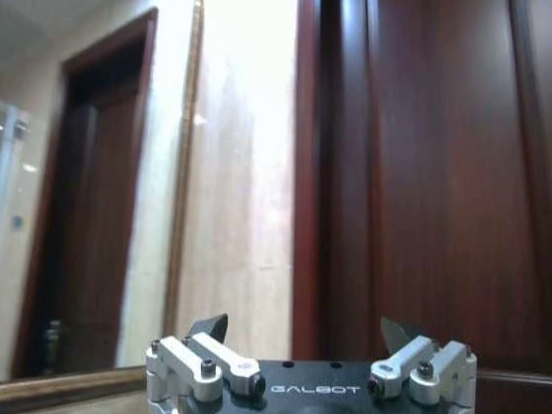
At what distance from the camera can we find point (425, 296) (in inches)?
31.22

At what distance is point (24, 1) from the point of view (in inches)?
63.44

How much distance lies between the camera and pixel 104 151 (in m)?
1.499

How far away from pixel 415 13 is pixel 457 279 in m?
0.595

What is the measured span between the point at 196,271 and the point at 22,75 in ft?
5.428

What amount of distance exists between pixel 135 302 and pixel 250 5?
34.42 inches

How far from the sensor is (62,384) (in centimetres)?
68.0

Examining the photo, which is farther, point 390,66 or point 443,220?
point 390,66

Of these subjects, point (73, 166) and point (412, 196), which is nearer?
point (412, 196)

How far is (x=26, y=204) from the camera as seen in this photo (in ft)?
5.296

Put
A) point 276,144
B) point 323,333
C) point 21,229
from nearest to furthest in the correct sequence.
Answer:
point 323,333
point 276,144
point 21,229

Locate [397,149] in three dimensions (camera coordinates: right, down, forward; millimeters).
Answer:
(342, -120, 900)

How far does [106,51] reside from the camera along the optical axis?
1.507m

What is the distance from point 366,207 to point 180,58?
0.831 m

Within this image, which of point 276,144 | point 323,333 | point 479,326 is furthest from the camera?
point 276,144

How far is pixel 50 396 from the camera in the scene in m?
0.665

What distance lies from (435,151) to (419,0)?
36.6cm

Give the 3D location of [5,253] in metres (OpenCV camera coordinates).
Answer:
(-1.332, 0.172, 1.636)

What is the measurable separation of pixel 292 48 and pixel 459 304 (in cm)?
72.6

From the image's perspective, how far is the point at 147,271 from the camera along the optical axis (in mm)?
1133

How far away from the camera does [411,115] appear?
89.9cm

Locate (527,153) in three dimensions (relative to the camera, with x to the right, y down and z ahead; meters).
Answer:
(0.597, -0.095, 0.740)

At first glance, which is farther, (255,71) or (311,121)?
(255,71)
